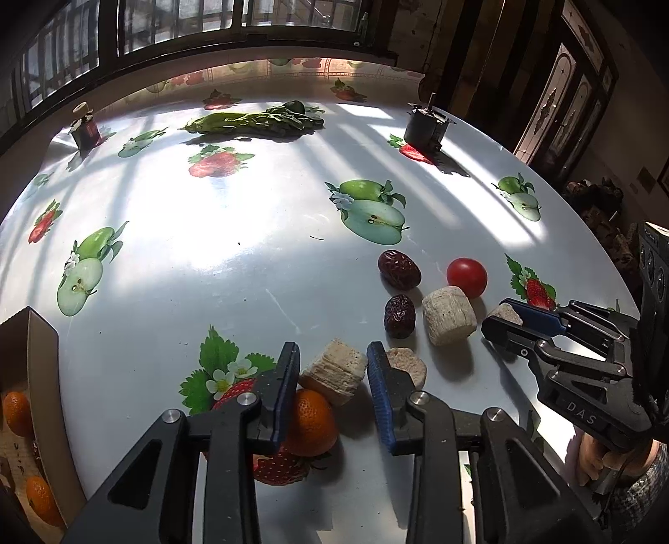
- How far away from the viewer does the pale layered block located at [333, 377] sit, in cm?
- 11.3 centimeters.
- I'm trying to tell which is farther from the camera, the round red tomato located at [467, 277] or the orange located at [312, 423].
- The round red tomato.
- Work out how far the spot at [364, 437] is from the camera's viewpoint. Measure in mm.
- 118 millimeters.
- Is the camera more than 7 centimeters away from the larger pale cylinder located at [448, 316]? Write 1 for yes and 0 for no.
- 1
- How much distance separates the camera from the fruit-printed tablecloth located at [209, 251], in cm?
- 17.0 centimeters.
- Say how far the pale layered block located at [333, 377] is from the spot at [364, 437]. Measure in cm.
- 4.2 centimeters.
